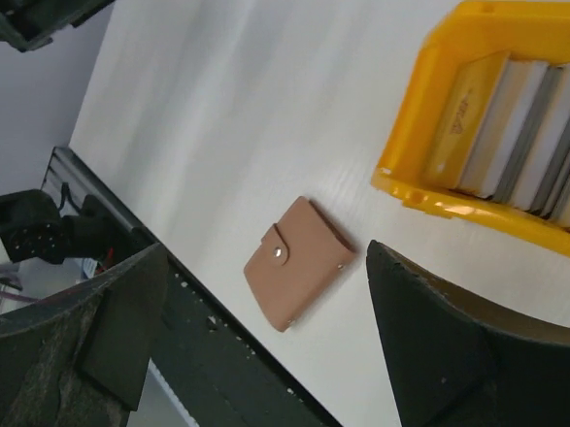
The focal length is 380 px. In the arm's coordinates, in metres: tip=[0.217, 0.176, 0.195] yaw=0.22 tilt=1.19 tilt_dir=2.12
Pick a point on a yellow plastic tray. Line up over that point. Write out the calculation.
Yellow plastic tray: pixel (548, 31)
Going straight down, the gripper lands at: (420, 263)
Gap right in the image ≈ 0.098 m
Gap up in the image ≈ 0.117 m
Image right, in the arm's axes = (cos(yaw), sin(yaw)) = (cos(0.22), sin(0.22)) = (0.976, 0.218)
Image up, in the arm's axes = (-sin(yaw), cos(yaw)) = (-0.218, 0.976)
Move = gap right × image right + gap up × image up = 0.098 × (0.976, 0.218) + 0.117 × (-0.218, 0.976) = (0.070, 0.136) m
Target = tip + move = (0.217, 0.176) + (0.070, 0.136) = (0.287, 0.312) m
Length of the move = √(0.070² + 0.136²) = 0.153 m
Already lined up (within 0.02 m)? 0.153 ≥ 0.02, so no
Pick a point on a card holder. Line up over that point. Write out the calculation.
Card holder: pixel (304, 251)
Going straight down, the gripper lands at: (420, 263)
Gap right in the image ≈ -0.098 m
Gap up in the image ≈ 0.012 m
Image right, in the arm's axes = (cos(yaw), sin(yaw)) = (cos(0.22), sin(0.22)) = (0.976, 0.218)
Image up, in the arm's axes = (-sin(yaw), cos(yaw)) = (-0.218, 0.976)
Move = gap right × image right + gap up × image up = -0.098 × (0.976, 0.218) + 0.012 × (-0.218, 0.976) = (-0.098, -0.010) m
Target = tip + move = (0.217, 0.176) + (-0.098, -0.010) = (0.119, 0.166) m
Length of the move = √((-0.098)² + (-0.010)²) = 0.099 m
Already lined up (within 0.02 m)? 0.099 ≥ 0.02, so no
